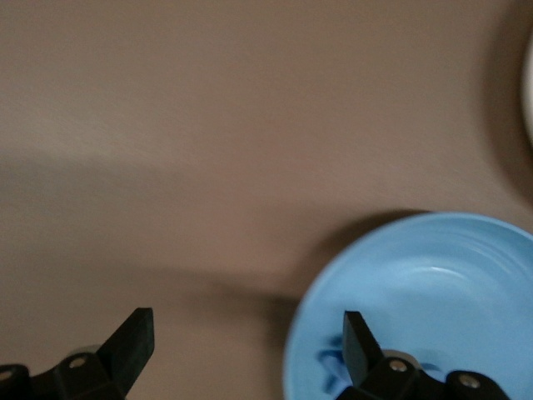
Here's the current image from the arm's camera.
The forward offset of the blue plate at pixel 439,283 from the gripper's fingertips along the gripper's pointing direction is 6 cm.
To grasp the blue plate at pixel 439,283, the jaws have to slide right.
